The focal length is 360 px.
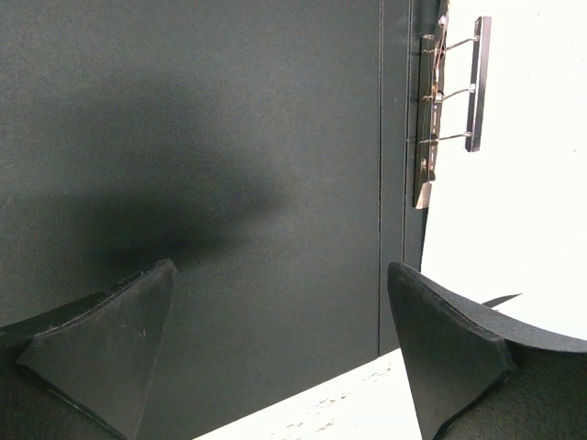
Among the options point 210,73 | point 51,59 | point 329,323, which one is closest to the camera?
point 51,59

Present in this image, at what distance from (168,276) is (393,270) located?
0.089 metres

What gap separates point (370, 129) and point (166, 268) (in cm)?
12.6

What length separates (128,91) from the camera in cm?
14.0

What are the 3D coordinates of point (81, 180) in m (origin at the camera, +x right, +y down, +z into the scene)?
(-0.085, -0.018, 0.141)

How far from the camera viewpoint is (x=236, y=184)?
170 mm

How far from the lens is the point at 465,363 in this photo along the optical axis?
0.082 metres

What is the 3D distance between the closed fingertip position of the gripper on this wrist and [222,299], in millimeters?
50

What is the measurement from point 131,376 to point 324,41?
16.0 centimetres

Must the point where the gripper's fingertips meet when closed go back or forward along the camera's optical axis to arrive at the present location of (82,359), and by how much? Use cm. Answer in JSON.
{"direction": "back", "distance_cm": 6.4}

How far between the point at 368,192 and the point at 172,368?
0.461 ft

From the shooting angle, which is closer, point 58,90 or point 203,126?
point 58,90

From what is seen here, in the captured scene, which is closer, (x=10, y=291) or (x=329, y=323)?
(x=10, y=291)

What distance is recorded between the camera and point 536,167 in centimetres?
27.3

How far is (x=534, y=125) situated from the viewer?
25.8 cm

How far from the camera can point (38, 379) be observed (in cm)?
7.1

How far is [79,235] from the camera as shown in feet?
0.479

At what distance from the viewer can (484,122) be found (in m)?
0.232

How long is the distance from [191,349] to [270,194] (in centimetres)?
8.9

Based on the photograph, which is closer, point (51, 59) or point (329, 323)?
point (51, 59)

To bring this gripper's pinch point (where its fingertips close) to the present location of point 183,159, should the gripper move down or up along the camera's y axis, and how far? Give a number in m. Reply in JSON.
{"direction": "up", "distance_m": 0.047}

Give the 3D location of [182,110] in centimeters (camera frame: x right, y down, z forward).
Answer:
(-4.8, -4.8, 15.1)

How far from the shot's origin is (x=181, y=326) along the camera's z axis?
17.8cm

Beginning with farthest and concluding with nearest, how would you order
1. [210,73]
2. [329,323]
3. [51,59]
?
[329,323]
[210,73]
[51,59]

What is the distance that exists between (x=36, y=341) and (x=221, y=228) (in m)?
0.105

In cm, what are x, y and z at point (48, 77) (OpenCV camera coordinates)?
(-8.9, -5.3, 12.8)

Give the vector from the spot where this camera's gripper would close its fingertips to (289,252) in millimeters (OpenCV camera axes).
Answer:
(3, -4, 45)
